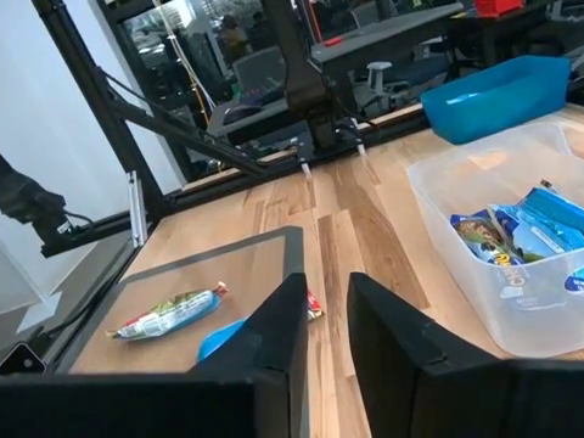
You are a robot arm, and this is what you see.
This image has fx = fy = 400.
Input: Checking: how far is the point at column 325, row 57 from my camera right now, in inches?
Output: 42.7
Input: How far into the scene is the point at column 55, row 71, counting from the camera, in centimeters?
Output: 338.5
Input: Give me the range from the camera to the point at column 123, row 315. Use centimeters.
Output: 49.9
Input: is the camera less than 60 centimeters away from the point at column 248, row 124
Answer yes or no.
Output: no
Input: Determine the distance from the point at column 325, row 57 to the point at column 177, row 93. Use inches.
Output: 113.3
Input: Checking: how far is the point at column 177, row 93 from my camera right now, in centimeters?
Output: 362.3
